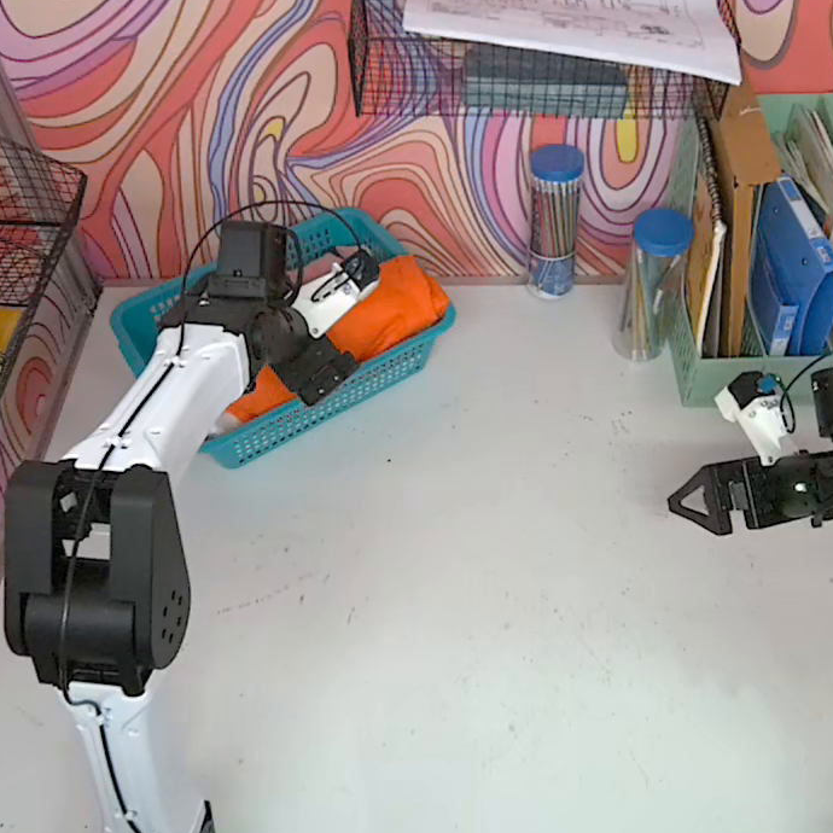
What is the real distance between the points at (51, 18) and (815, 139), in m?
0.861
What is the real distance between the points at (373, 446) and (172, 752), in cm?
47.9
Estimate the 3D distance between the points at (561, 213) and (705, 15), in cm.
32.4
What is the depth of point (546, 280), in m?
1.185
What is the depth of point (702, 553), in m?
0.975
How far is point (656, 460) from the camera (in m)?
1.051
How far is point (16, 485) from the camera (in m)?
0.515
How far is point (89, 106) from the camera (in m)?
1.049
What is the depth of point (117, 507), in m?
0.511
